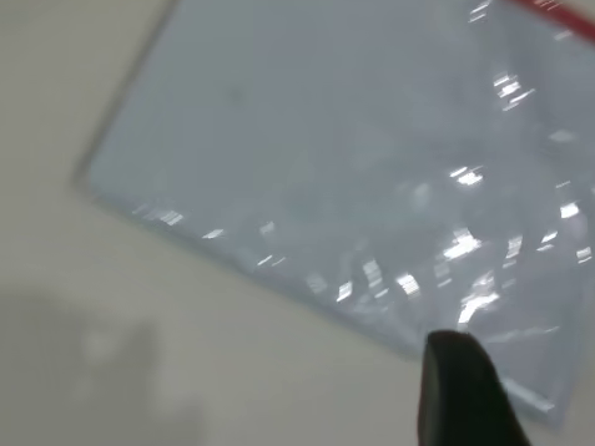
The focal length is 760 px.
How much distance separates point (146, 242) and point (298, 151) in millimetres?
100

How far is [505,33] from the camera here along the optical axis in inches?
19.10

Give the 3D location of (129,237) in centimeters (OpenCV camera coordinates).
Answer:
(-8.7, 0.7, 39.5)

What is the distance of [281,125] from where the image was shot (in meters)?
0.430

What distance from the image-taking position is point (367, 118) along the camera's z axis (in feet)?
1.471

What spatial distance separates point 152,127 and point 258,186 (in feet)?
0.215

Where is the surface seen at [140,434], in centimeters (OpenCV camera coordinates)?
(-7.9, 10.6, 38.4)

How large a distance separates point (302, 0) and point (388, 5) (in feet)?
0.180

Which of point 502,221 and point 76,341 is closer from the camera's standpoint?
point 76,341

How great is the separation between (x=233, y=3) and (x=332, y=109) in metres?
0.082

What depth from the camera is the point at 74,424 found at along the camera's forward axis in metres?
0.374

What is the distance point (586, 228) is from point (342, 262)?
165mm

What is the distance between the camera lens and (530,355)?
18.24 inches

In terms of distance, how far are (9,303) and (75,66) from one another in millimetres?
126

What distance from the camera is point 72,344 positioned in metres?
0.379

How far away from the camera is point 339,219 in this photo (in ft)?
1.425

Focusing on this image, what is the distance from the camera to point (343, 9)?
452 millimetres

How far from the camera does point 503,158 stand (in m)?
0.473

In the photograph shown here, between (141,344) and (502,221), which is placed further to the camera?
(502,221)

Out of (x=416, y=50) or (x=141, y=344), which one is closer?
(x=141, y=344)

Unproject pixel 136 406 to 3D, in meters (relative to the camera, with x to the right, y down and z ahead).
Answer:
(-0.081, 0.093, 0.385)
